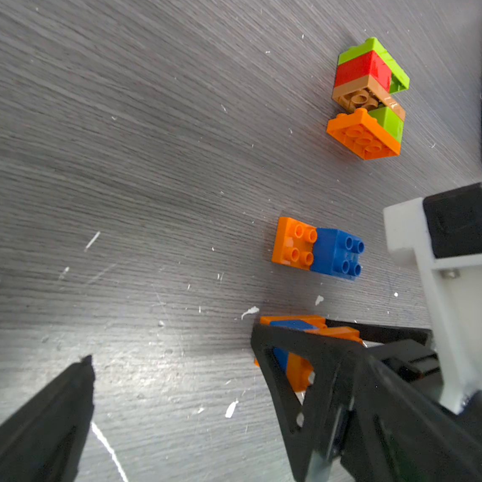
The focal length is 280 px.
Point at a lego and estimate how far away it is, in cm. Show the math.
Location: (337, 247)
Endpoints: (313, 248), (358, 258)
Span in pixels = √((358 − 313)² + (258 − 248)²) = 46 px
True span ≈ 3.5 cm
Depth = focal length × true span ÷ span in pixels = 280 × 3.5 ÷ 46 = 21.3 cm
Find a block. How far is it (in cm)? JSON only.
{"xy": [295, 238], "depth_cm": 20.5}
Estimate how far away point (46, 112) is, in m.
0.12
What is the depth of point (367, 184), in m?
0.28
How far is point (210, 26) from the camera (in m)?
0.17
